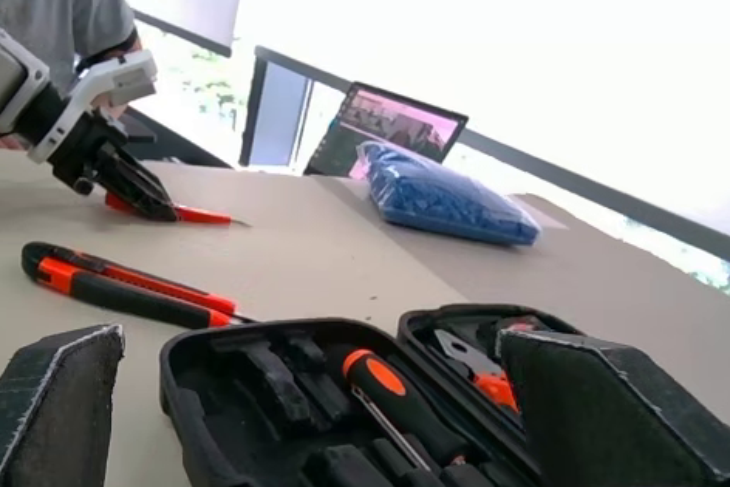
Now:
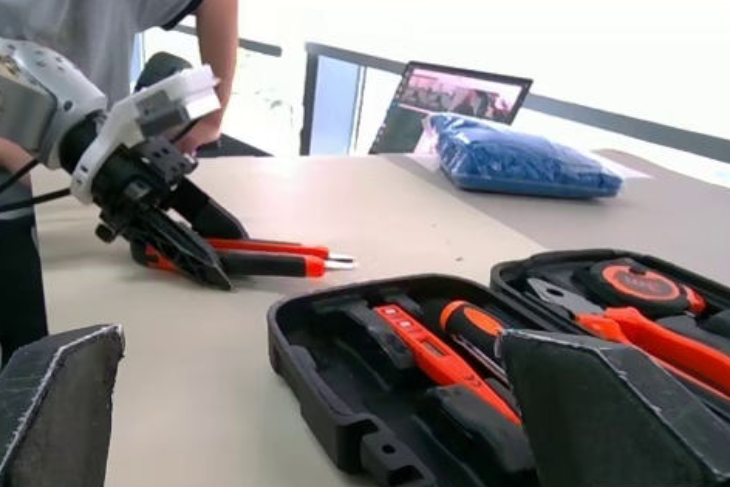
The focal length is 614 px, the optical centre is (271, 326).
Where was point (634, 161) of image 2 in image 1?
[552, 209]
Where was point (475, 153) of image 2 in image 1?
[402, 189]
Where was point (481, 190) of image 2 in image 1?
[405, 226]
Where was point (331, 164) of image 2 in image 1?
[264, 181]
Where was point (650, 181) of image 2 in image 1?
[565, 232]
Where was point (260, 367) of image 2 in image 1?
[148, 407]
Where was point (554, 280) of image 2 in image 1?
[460, 334]
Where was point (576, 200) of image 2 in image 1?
[494, 245]
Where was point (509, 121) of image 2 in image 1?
[441, 156]
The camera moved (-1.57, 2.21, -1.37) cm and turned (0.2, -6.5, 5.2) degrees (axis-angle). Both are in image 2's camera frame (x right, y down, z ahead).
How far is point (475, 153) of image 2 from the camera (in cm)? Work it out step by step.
Match in image 1: (402, 189)
Lens distortion: small
Without the rotation = (402, 189) rotated by (-0.2, 6.5, -5.2) degrees = (463, 172)
Disparity in y = 172 - 153 = 19 px
Pixels from centre = 172 - 326 = -154 px
Depth = (focal length · move down - pixels from centre · move ahead) / disparity = (614 · 2.21 - (-154) · (-1.37)) / 19 = (1356.94 - 210.98) / 19 = 1145.96 / 19 = 60.3 cm
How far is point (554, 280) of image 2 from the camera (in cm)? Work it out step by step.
Match in image 1: (460, 334)
Lens distortion: small
Without the rotation = (460, 334) rotated by (-0.2, 6.5, -5.2) degrees = (539, 315)
Disparity in y = 315 - 280 = 35 px
Pixels from centre = 315 - 326 = -11 px
Depth = (focal length · move down - pixels from centre · move ahead) / disparity = (614 · 2.21 - (-11) · (-1.37)) / 35 = (1356.94 - 15.07) / 35 = 1341.87 / 35 = 38.3 cm
